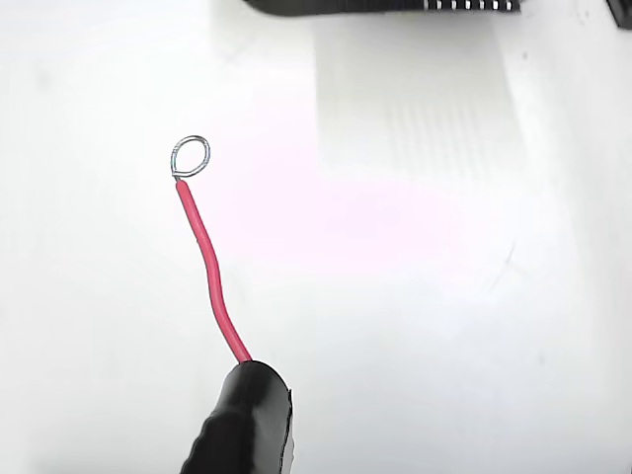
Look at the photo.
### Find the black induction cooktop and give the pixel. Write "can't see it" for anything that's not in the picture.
can't see it

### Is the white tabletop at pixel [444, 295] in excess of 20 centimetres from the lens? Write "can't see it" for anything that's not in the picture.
Yep

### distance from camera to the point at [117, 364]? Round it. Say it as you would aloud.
Twenty-six centimetres

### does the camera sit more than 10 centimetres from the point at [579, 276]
Yep

